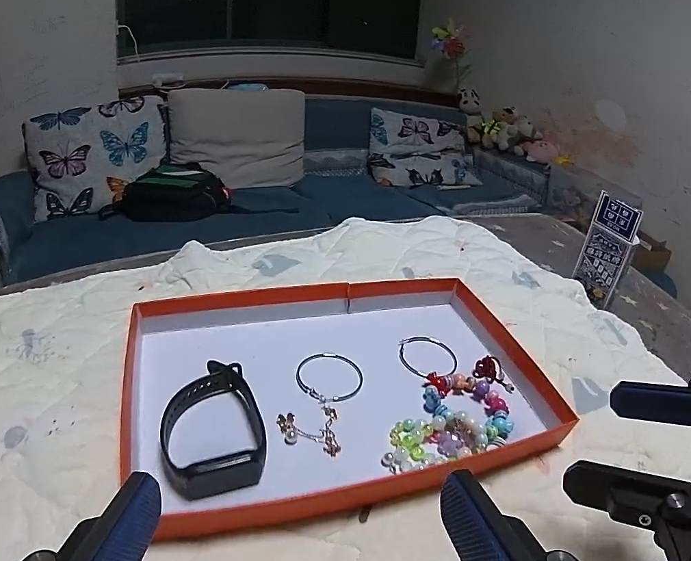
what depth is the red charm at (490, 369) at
Maybe 32.6 cm.

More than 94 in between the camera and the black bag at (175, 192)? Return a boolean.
false

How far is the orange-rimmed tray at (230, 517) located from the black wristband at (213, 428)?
It comes to 7.9 cm.

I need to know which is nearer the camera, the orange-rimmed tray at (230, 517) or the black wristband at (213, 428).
The orange-rimmed tray is nearer the lens.

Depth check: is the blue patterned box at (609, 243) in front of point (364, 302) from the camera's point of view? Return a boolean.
false

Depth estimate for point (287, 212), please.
I'd say 152.3 cm.

